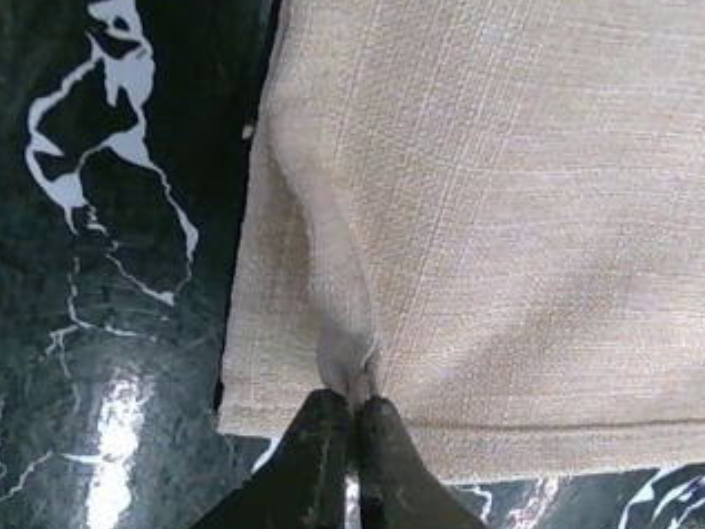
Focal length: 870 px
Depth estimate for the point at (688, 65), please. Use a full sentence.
The range from the camera to the point at (688, 65) is 0.142m.
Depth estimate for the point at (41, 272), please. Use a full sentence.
The range from the camera to the point at (41, 272) is 0.140m.
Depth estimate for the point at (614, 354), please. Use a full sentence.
The range from the camera to the point at (614, 354) is 0.172m.
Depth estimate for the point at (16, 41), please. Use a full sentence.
The range from the camera to the point at (16, 41) is 0.120m.
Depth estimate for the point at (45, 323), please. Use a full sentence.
The range from the camera to the point at (45, 323) is 0.146m.
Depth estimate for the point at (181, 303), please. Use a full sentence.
The range from the camera to the point at (181, 303) is 0.151m.
